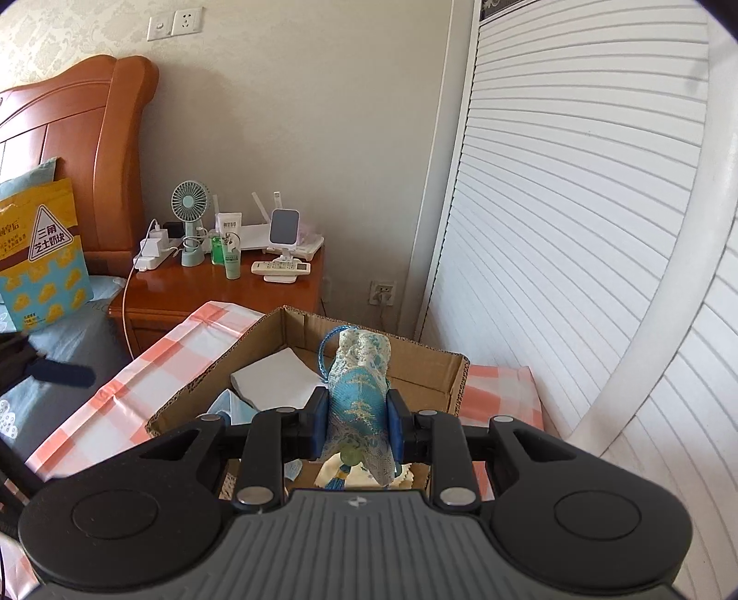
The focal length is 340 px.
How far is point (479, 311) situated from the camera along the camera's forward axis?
0.700 metres

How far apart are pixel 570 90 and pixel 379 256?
2.504 feet

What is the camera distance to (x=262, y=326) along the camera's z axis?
0.419m

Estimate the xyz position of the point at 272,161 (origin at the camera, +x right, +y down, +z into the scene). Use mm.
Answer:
(-235, -434, 872)

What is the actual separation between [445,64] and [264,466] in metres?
0.996

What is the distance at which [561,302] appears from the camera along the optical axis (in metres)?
0.423

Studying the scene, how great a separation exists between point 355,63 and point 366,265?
0.613 m

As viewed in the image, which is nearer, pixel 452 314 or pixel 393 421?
pixel 393 421

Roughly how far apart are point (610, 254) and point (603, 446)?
21.8cm

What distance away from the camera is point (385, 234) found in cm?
101.4

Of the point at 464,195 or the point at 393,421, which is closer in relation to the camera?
the point at 393,421

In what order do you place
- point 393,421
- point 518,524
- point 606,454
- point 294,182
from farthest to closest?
point 294,182, point 606,454, point 393,421, point 518,524

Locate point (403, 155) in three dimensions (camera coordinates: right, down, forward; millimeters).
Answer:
(131, -449, 881)

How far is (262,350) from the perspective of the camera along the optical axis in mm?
430

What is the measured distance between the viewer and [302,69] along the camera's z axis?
28.84 inches

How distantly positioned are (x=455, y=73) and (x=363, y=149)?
0.344 meters

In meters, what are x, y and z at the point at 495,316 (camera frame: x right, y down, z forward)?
(0.268, -0.001, 0.630)

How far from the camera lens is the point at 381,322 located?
1.179 meters

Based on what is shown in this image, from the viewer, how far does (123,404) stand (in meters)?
0.356

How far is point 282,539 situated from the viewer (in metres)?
0.045

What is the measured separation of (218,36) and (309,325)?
0.857 metres

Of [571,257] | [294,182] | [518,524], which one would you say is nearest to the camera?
[518,524]

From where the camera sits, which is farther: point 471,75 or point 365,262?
point 365,262
